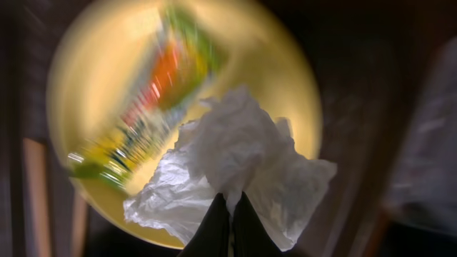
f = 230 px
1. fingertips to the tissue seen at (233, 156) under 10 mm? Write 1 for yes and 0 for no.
0
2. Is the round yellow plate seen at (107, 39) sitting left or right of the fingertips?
Left.
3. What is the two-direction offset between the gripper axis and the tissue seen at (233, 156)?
Right by 3 mm; up by 20 mm.
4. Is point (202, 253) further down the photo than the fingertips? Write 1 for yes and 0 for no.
1.
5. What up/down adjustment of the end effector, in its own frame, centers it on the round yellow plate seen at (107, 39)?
Up by 61 mm.
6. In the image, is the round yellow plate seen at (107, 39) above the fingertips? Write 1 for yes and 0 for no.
1.
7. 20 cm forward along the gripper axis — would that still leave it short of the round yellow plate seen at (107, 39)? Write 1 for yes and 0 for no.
0
